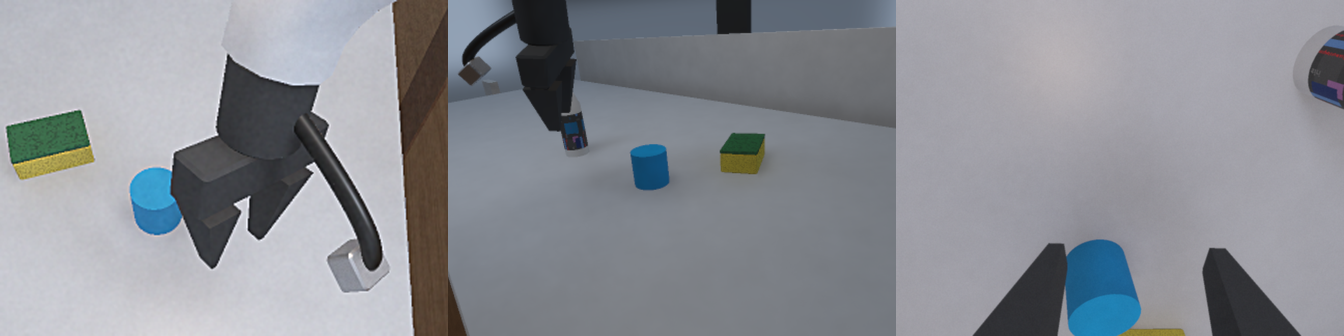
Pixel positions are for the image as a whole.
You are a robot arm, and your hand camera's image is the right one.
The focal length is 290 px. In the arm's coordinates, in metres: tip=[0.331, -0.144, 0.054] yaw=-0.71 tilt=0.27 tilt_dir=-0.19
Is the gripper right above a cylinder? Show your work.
Cylinder: at (1099, 290)
Where the gripper would land: (1093, 133)
Offset right in the picture ≈ -0.005 m (as if seen from straight overhead; perspective puts the point's pixel right of the landing spot)
Offset up in the picture ≈ -0.100 m
Picture right, in the arm's axes = (cos(yaw), sin(yaw)) = (cos(-0.71), sin(-0.71)) = (0.758, -0.652)
Picture up, in the arm's axes = (-sin(yaw), cos(yaw)) = (0.652, 0.758)
Move = offset right × picture right + offset up × picture up = -0.005 × (0.758, -0.652) + (-0.100) × (0.652, 0.758) = (-0.069, -0.073) m
New position = tip + move = (0.331, -0.144) + (-0.069, -0.073) = (0.262, -0.217) m
Distance to move = √((-0.069)² + (-0.073)²) = 0.100 m
Lined up (within 0.02 m)? 0.100 ≥ 0.02, so no
